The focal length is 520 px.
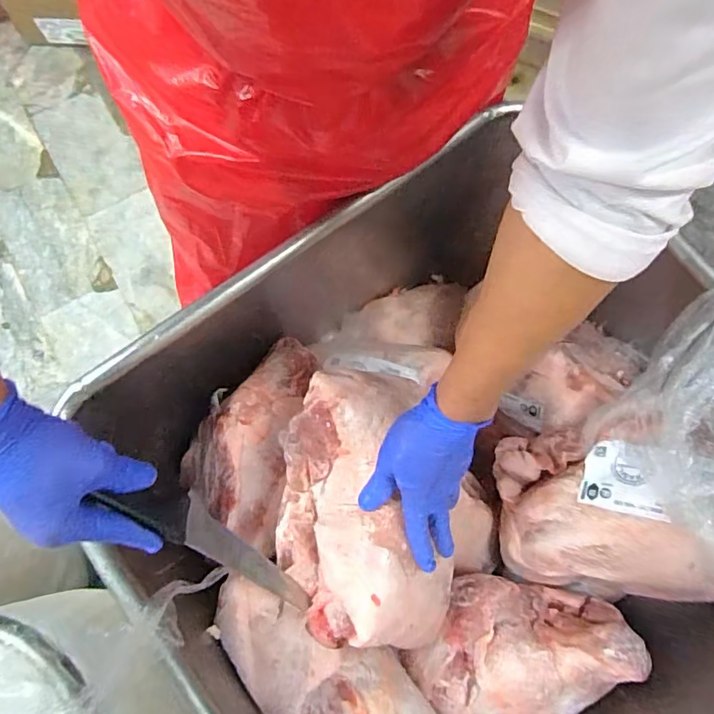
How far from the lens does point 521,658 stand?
22.30 inches

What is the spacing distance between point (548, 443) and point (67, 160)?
1499 mm

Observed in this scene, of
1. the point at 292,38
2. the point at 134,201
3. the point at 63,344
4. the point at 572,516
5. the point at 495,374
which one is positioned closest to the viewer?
the point at 292,38

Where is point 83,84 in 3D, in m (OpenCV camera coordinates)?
(-0.809, -0.806, 1.534)

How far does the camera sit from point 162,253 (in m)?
1.347

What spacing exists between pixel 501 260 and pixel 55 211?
4.770 feet

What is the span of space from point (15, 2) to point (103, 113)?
1.468 feet

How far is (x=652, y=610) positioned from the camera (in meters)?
0.695

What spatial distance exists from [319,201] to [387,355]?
0.346 metres

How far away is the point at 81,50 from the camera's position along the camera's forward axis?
1585mm

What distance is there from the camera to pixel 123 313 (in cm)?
131.7

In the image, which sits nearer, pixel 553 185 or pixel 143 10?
pixel 553 185

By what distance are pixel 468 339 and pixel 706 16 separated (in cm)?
24.0

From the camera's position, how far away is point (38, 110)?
1505 mm

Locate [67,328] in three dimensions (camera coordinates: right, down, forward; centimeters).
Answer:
(-72.6, -7.1, 130.2)

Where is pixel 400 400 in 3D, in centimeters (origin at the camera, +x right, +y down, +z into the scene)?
(4.8, 4.8, 56.9)

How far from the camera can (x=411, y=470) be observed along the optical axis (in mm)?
464

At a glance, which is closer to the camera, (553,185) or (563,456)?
(553,185)

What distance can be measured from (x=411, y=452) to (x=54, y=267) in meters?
1.265

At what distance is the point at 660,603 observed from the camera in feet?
2.265

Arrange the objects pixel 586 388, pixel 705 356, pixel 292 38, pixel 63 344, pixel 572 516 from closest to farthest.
pixel 292 38 → pixel 705 356 → pixel 572 516 → pixel 586 388 → pixel 63 344

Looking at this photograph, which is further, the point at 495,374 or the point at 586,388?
the point at 586,388

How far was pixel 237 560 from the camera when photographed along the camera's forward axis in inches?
18.72
